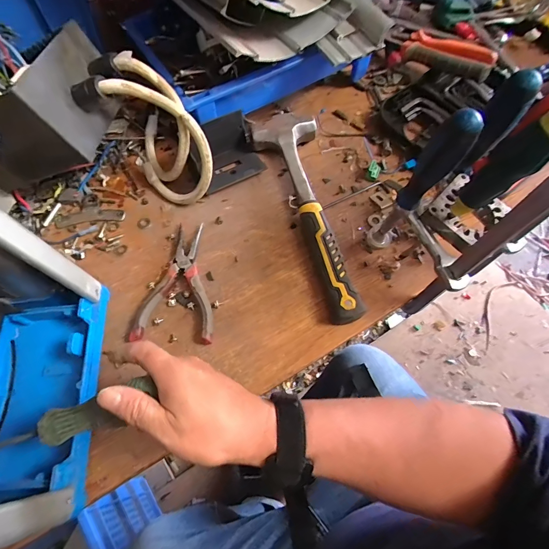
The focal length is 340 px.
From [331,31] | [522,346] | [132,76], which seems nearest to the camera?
[132,76]

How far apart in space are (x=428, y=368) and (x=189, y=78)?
913 millimetres

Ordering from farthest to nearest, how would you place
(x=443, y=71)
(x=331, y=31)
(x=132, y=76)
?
(x=443, y=71) → (x=331, y=31) → (x=132, y=76)

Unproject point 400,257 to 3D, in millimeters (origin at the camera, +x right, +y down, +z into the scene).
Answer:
(154, -21, 416)

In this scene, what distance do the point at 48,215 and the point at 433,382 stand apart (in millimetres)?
960

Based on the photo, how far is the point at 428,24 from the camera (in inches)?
24.38

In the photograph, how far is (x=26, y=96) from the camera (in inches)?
12.15

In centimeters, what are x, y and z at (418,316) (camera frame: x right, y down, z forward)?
(43.8, 12.9, 104.2)

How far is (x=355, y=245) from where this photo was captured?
1.403 ft

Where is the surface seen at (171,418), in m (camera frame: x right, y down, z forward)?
(-0.072, 0.100, 0.238)

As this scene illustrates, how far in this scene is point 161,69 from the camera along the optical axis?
44.0cm

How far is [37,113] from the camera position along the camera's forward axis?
1.033ft

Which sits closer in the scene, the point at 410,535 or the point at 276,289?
the point at 410,535

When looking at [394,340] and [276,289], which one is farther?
[394,340]

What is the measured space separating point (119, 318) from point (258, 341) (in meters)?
0.160

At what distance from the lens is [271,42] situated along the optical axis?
1.405 ft

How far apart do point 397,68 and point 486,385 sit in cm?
83.6

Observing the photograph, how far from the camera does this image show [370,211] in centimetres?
44.9

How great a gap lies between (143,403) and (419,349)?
93.9cm

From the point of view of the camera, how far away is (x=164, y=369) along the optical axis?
0.856 ft

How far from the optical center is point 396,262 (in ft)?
1.366

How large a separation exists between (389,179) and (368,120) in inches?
4.18

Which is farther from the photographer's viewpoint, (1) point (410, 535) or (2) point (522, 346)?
(2) point (522, 346)
